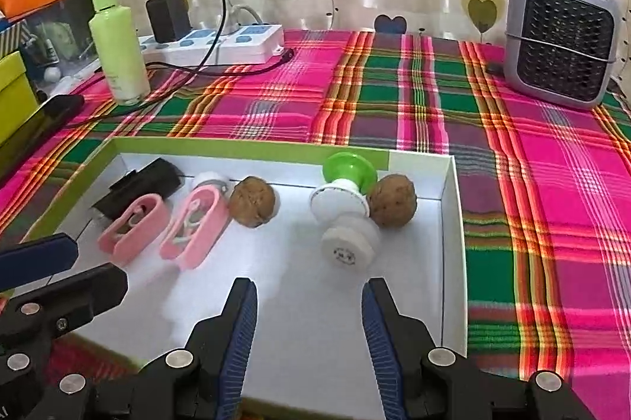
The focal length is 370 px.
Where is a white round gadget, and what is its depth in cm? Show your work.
Location: (353, 239)
Edges: (325, 231), (378, 249)
Size in pixels = √((378 − 325)² + (249 − 231)²) = 56 px
True size ≈ 2.8 cm
Distance from the camera = focal length × true size / size in pixels = 370 × 2.8 / 56 = 18.5 cm
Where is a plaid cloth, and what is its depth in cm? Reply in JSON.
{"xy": [596, 280], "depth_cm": 16.0}
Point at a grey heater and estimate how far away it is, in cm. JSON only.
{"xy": [563, 23], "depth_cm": 24.1}
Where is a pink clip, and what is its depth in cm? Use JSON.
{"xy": [145, 218], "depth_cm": 20.5}
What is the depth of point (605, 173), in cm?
22.1
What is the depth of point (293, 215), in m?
0.219
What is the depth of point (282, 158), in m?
0.223
